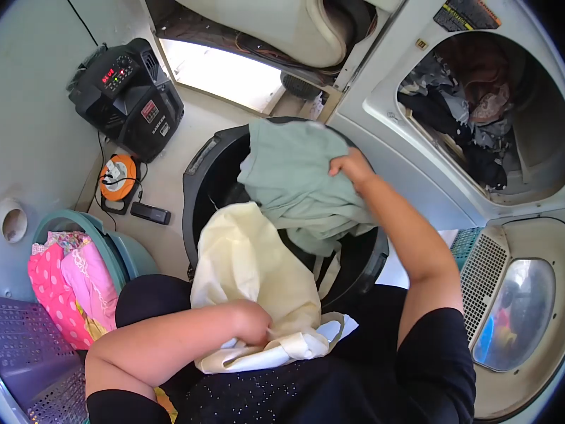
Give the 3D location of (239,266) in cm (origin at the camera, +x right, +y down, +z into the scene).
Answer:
(-7.5, 9.5, 36.7)

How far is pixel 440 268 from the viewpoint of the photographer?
0.27 m

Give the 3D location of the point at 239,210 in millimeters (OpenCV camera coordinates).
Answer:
(-74, -3, 373)

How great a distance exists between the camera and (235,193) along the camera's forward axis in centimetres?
77.3

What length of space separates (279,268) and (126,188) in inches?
24.75

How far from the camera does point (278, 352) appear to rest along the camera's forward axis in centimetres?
25.7

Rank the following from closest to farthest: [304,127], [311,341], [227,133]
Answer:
[311,341], [304,127], [227,133]

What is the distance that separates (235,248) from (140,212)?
530mm

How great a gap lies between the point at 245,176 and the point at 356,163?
23.0 centimetres

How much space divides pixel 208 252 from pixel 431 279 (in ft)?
1.22

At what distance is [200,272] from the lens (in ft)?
1.11

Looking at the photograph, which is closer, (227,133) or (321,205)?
(321,205)

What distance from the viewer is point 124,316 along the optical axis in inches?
10.61

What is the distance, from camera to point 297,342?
26.9 cm

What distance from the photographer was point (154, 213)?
665 millimetres

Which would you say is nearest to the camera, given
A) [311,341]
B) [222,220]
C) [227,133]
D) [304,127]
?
[311,341]

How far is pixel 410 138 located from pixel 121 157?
3.169 feet

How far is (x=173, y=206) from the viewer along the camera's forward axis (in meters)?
0.73

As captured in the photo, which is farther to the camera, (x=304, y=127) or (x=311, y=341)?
(x=304, y=127)

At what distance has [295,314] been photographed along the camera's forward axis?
402 mm

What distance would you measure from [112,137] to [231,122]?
44.7 cm

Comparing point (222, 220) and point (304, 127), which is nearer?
point (222, 220)

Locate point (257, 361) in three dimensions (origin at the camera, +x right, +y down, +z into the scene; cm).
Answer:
(-3.1, 19.7, 23.8)
